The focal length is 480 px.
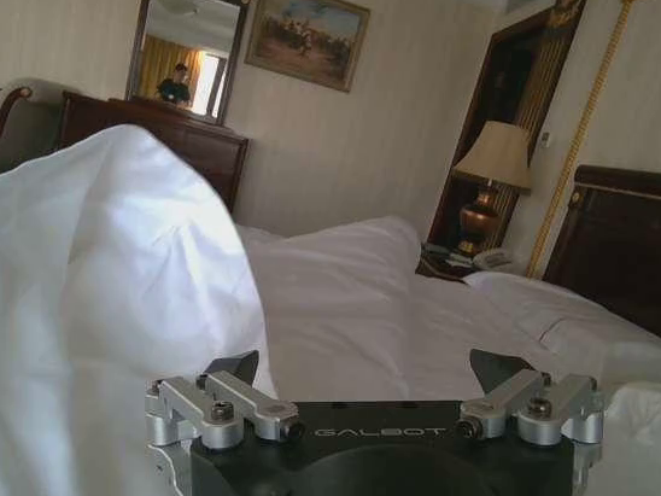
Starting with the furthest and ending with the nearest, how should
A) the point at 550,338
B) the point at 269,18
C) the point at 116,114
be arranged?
the point at 269,18, the point at 116,114, the point at 550,338

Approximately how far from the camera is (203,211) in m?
0.38

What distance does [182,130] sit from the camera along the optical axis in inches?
120.67

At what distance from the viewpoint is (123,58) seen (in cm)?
334.9

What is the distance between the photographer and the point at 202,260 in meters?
0.37

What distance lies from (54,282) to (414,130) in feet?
11.82

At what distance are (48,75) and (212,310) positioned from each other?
12.193ft

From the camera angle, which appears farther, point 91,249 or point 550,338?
point 550,338

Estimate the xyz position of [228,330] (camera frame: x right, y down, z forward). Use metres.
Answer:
(-0.077, 0.062, 0.361)

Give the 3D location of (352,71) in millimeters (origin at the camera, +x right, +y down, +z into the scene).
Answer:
(166, -1303, 3522)

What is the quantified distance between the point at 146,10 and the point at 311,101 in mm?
1272

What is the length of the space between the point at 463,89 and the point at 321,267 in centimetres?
322.5

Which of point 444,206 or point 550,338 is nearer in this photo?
point 550,338

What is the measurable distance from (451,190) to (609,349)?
2515 mm

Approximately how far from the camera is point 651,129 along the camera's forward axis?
1.79 metres

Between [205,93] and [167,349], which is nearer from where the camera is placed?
[167,349]

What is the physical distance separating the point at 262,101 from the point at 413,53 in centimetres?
118.1

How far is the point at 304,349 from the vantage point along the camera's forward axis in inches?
22.09

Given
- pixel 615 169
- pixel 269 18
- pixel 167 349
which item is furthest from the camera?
pixel 269 18

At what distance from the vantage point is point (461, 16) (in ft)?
11.54

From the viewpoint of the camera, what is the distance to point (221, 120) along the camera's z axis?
11.369ft

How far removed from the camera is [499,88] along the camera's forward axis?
3.46 metres

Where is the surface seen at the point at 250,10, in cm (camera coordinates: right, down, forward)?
(-56.4, -167.5, 336.0)
